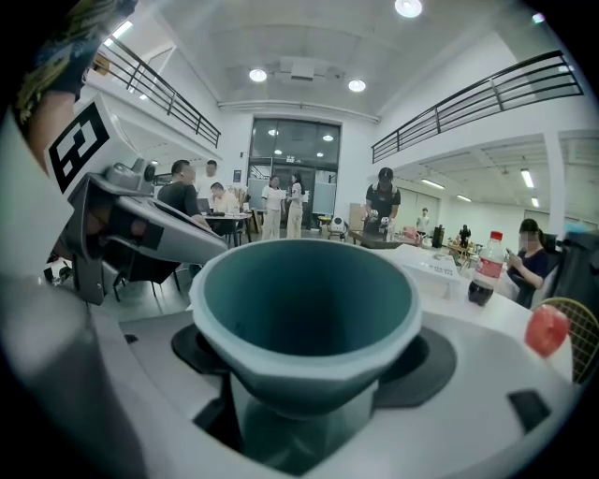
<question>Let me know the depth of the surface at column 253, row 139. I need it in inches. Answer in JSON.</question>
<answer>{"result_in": 187.4}</answer>
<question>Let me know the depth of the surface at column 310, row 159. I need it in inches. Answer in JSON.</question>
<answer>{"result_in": 199.6}</answer>
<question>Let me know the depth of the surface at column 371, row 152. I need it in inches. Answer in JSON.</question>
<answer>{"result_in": 186.5}</answer>
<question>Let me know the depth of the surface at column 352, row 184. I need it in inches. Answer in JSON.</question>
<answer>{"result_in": 197.3}</answer>
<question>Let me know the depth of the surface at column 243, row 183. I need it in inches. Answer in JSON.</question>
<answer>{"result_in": 189.2}</answer>
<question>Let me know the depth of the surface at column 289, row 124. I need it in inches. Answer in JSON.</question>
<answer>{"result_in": 185.7}</answer>
